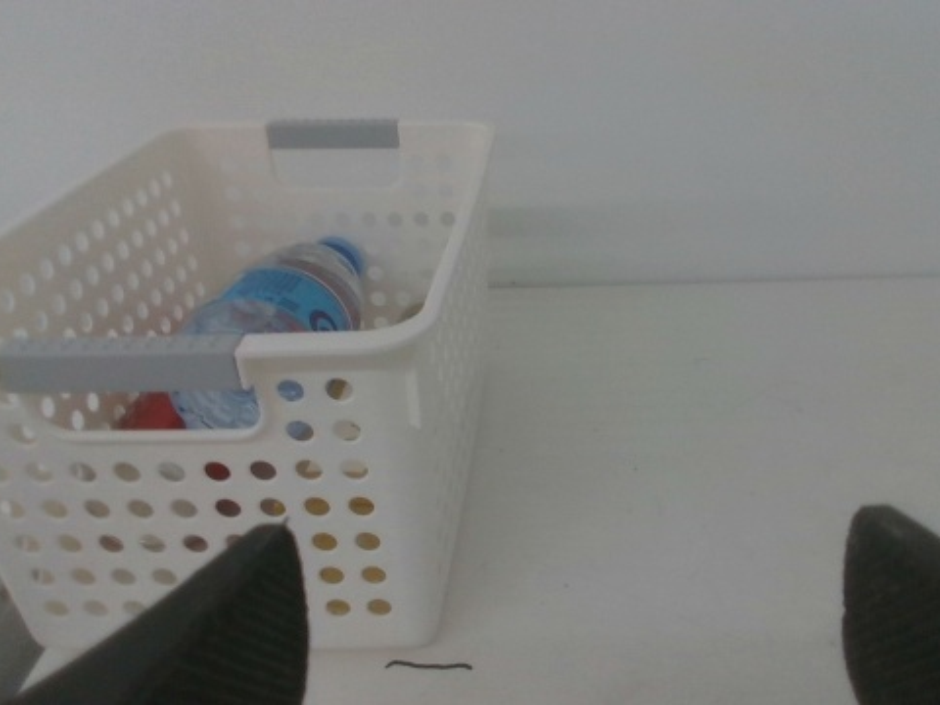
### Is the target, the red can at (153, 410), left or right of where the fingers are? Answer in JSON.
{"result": "left"}

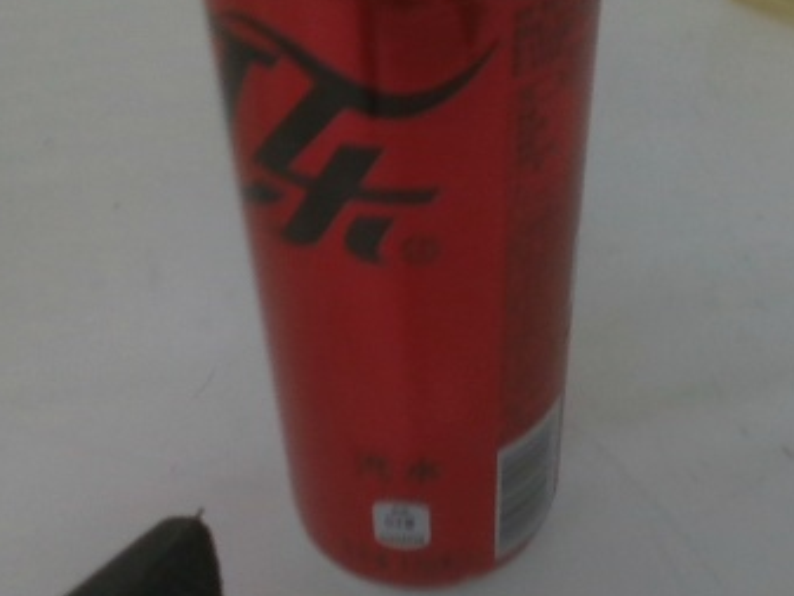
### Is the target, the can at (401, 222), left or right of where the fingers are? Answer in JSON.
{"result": "left"}

